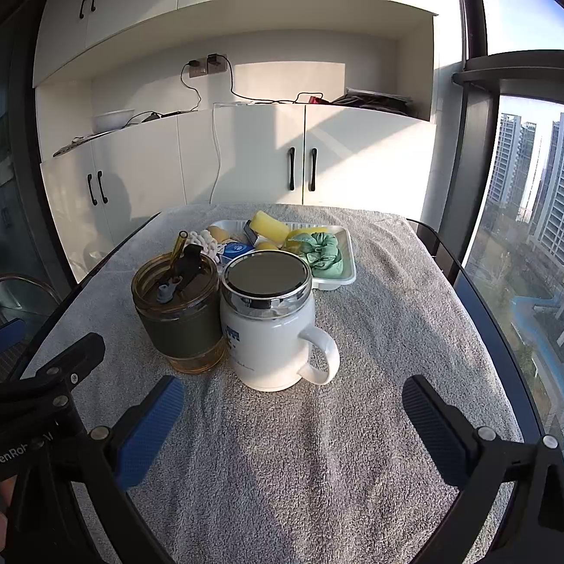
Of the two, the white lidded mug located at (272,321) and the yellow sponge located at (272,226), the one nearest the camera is the white lidded mug.
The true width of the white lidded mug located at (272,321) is 8.2 cm.
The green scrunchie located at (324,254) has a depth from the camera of 37.5 cm.
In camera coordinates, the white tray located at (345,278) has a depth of 37.8 cm.
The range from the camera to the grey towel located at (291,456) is 21.2 cm.
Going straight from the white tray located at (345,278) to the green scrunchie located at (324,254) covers 4.7 cm.
